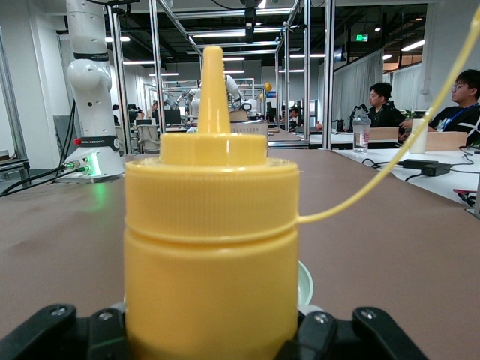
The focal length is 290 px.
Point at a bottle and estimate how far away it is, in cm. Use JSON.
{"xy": [214, 247], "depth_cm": 7.7}
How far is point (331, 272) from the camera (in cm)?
37.1
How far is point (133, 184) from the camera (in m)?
0.081
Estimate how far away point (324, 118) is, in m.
1.663
